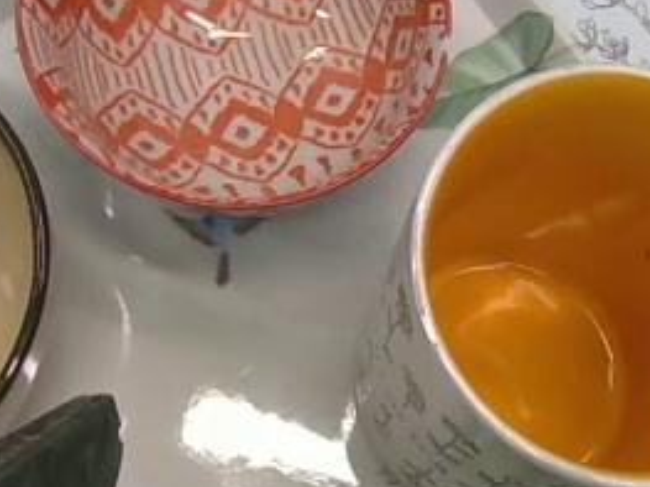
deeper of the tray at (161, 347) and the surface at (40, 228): the tray at (161, 347)
